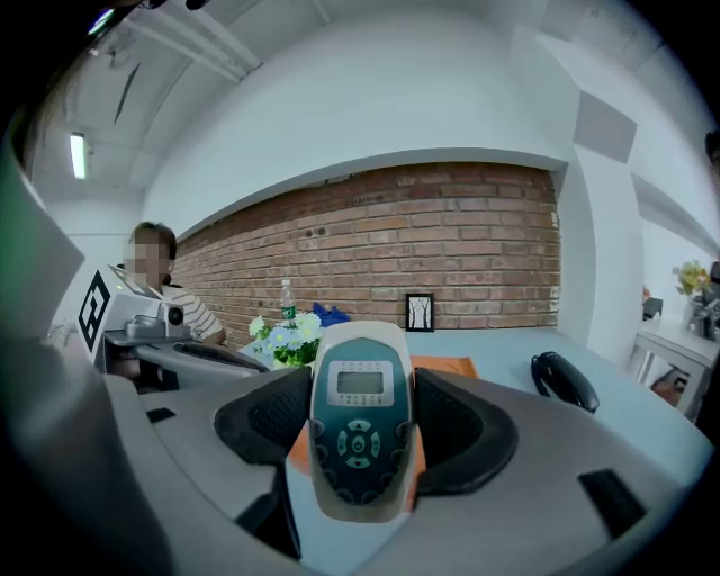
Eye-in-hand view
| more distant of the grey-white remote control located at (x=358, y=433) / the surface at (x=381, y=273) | The surface at (x=381, y=273) |
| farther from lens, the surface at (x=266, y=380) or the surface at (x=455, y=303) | The surface at (x=455, y=303) |
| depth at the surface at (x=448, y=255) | 0.615 m |
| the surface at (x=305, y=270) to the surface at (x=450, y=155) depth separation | 0.328 m |
